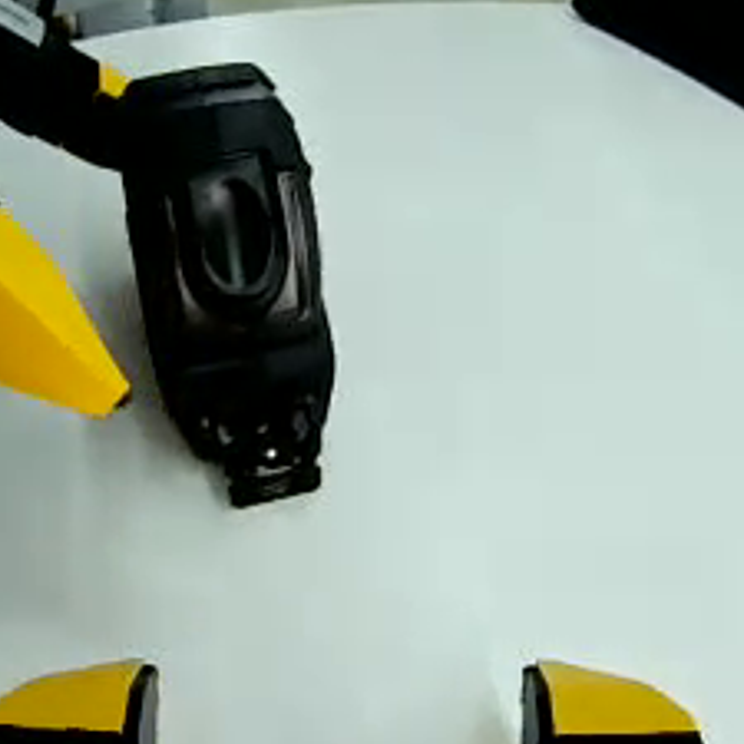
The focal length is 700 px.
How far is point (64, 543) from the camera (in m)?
0.176
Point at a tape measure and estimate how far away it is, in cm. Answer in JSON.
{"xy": [233, 269], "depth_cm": 17.6}
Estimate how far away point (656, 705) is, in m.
0.086
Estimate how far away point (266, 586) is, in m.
0.169
